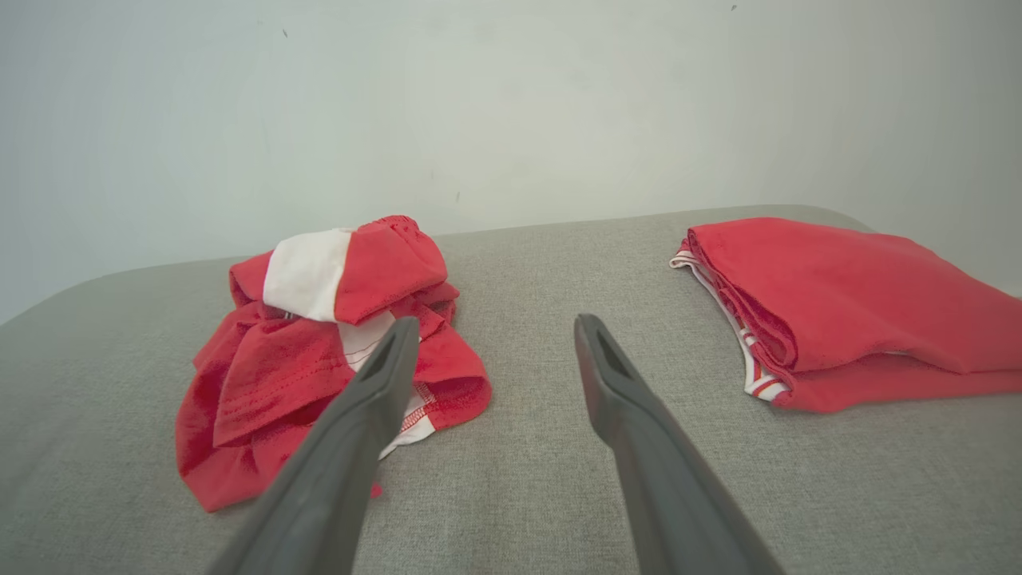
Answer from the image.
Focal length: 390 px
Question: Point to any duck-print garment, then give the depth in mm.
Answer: not in the image

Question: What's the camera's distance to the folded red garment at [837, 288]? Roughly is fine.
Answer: around 233 millimetres

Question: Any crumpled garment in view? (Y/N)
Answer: Y

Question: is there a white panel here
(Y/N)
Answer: Y

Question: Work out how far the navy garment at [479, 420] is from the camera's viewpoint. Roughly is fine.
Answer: not visible

